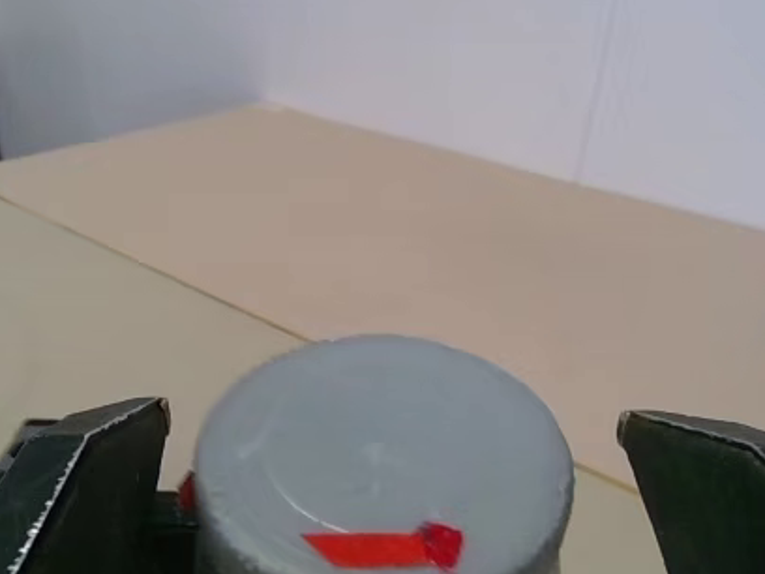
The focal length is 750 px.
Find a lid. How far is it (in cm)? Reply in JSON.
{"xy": [383, 468], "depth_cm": 8.1}
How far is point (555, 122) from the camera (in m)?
0.689
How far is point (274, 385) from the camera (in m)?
0.095
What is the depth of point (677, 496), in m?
0.087
